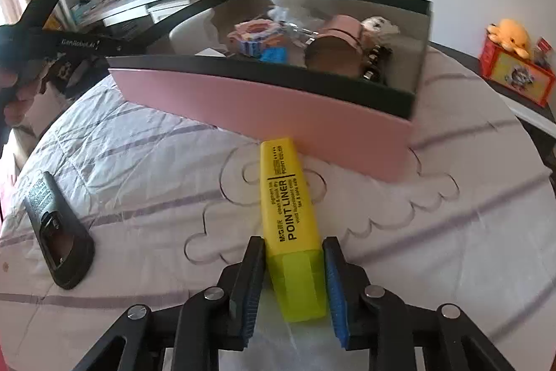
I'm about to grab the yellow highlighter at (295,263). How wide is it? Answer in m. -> 0.024 m
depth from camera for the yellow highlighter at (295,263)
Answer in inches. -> 4.1 in
